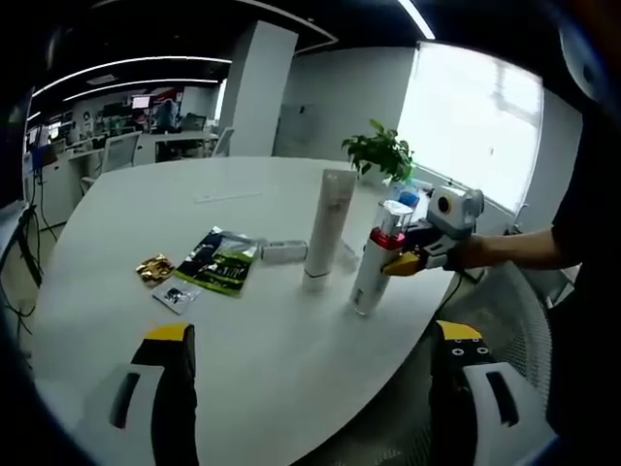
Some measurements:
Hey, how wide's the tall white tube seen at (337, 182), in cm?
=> 3.7 cm.
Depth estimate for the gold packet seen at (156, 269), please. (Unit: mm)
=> 260 mm.
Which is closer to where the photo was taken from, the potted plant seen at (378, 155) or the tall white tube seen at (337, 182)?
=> The tall white tube.
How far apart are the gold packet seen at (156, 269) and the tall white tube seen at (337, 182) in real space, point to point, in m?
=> 0.310 m.
